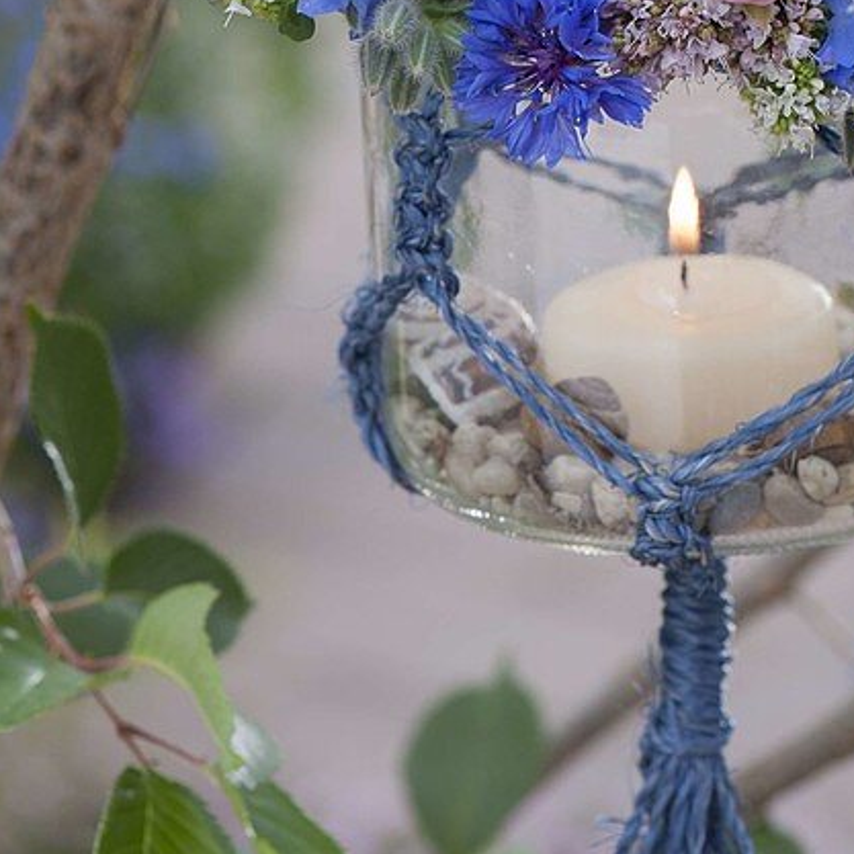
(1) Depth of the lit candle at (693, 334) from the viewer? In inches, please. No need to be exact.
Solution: 25 in.
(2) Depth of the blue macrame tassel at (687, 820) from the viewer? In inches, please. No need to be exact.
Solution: 27 in.
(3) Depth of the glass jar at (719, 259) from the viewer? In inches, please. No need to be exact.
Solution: 25 in.
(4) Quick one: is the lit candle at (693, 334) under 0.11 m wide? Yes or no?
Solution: Yes.
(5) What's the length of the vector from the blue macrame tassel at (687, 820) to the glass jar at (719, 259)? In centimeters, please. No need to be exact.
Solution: 11 cm.
